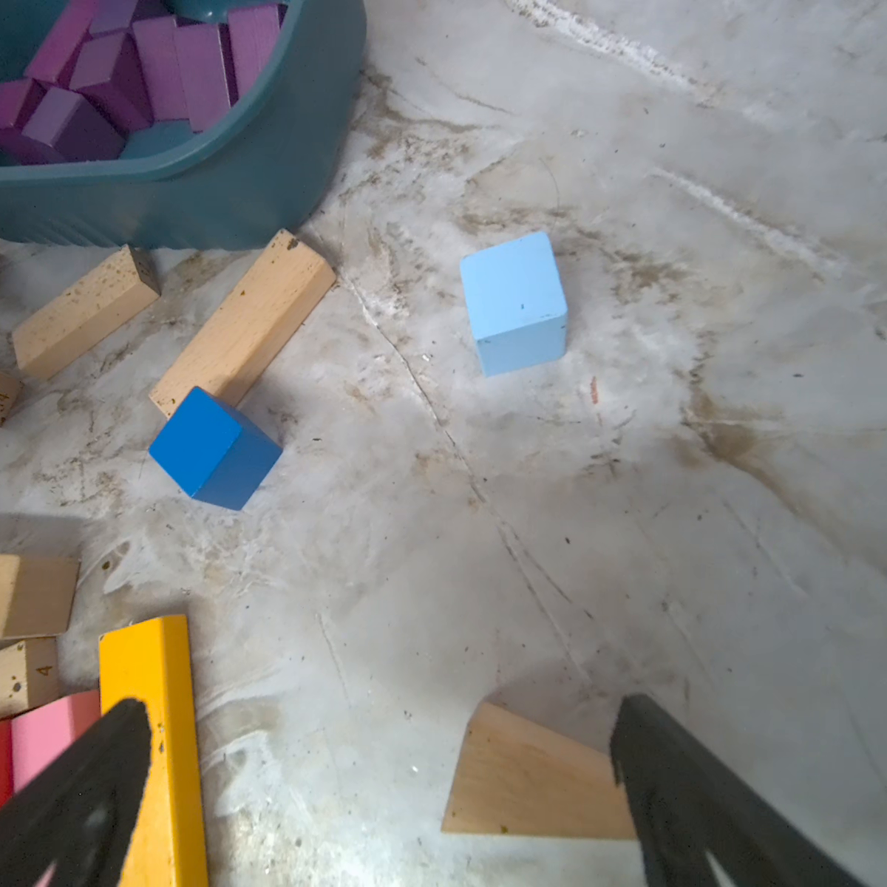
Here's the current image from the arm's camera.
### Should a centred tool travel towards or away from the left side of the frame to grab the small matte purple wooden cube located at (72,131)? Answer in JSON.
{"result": "towards"}

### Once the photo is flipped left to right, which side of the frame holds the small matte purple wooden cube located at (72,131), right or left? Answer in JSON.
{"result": "right"}

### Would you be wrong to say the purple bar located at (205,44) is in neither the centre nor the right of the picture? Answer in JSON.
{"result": "no"}

